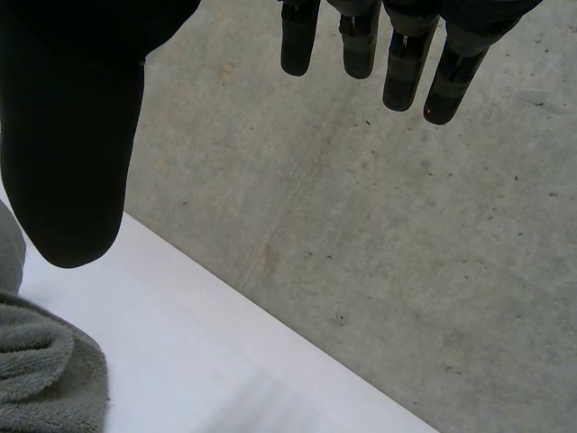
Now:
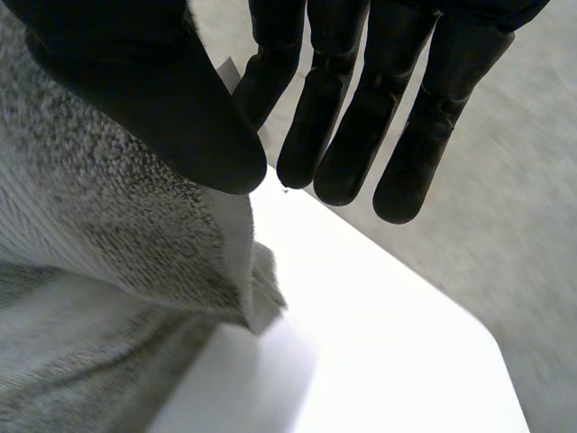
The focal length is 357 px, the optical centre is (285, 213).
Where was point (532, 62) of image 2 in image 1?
[539, 250]
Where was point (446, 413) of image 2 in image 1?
out of view
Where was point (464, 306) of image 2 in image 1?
out of view
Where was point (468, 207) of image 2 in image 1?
[504, 380]
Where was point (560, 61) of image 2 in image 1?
[563, 251]
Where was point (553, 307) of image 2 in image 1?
out of view
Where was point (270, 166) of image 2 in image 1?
[304, 340]
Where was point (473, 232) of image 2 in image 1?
[515, 406]
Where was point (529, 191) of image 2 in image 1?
[563, 367]
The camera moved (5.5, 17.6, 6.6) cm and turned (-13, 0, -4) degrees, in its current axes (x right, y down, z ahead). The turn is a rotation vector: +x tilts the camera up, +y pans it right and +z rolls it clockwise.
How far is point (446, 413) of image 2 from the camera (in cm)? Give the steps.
In image 1: out of view, so can't triangulate
Estimated depth ≈ 35.0 cm
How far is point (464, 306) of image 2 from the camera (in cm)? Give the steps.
In image 1: out of view, so can't triangulate
Estimated depth ≈ 60.7 cm
